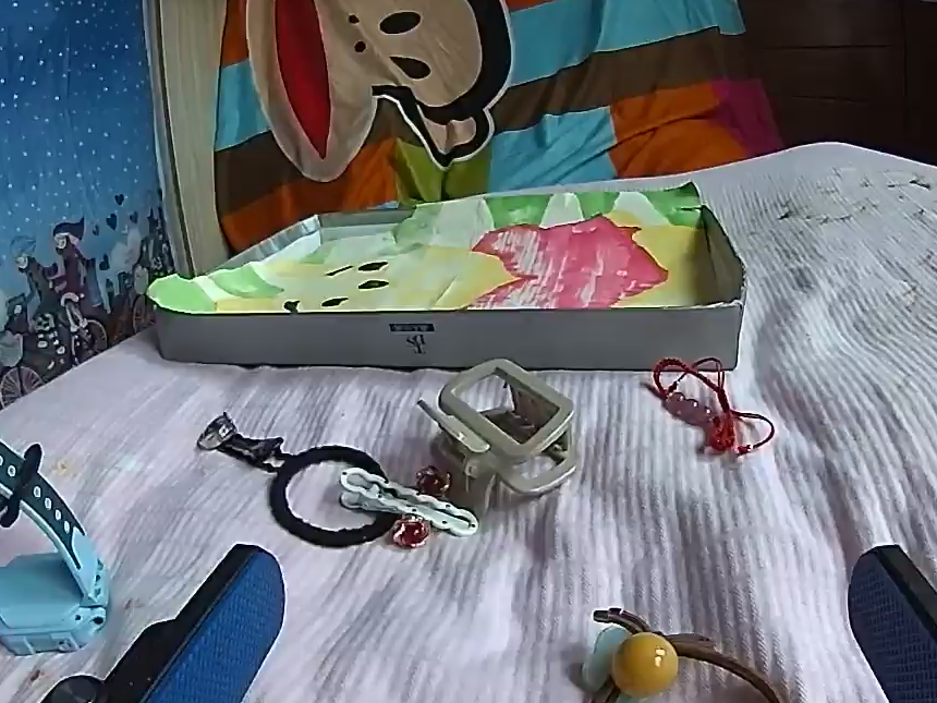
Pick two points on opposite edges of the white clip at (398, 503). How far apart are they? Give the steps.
Real span ≈ 5.8 cm
Opposite edges: (340, 484), (478, 530)
Span in the image = √((478 − 340)² + (530 − 484)²) = 145 px
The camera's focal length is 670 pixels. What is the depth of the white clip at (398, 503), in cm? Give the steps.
Distance = focal length × real span ÷ span in the image = 670 × 5.8 ÷ 145 = 26.8 cm
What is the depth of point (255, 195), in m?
1.425
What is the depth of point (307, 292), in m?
0.465
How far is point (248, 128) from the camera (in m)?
1.402
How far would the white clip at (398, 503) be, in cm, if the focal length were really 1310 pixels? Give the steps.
Distance = focal length × real span ÷ span in the image = 1310 × 5.8 ÷ 145 = 52.4 cm
